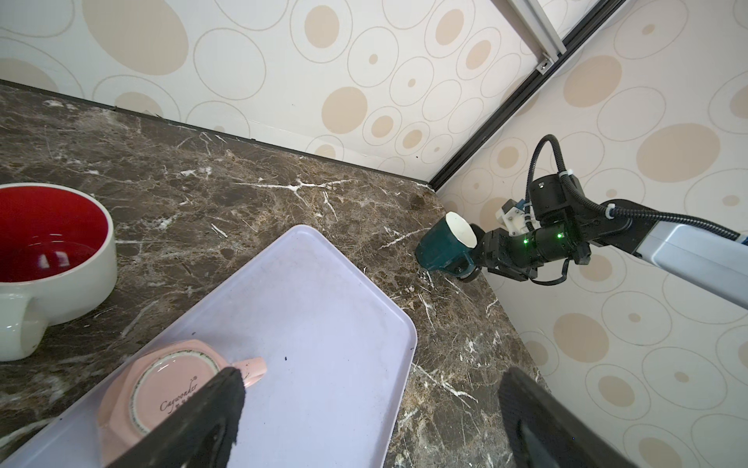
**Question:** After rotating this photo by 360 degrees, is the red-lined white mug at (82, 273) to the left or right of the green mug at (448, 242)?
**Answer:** left

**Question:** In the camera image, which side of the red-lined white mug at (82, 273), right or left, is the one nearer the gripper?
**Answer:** right

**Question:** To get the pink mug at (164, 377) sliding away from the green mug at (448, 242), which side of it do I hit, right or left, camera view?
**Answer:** right

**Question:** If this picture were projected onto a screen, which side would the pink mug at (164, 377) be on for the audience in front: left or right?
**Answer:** left

